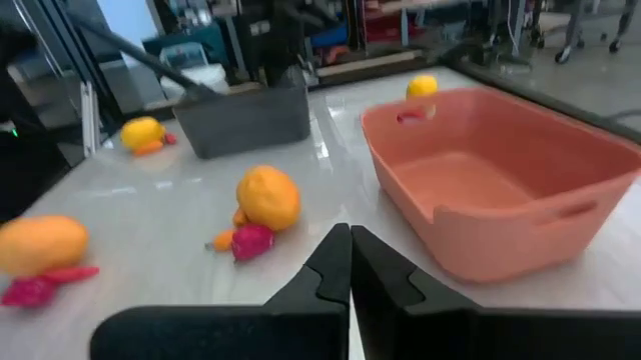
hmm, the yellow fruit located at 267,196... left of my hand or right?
left
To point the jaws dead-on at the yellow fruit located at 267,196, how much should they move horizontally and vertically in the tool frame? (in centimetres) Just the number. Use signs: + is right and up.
[-6.1, -6.5]
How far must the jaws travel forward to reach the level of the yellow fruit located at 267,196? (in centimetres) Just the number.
18.5
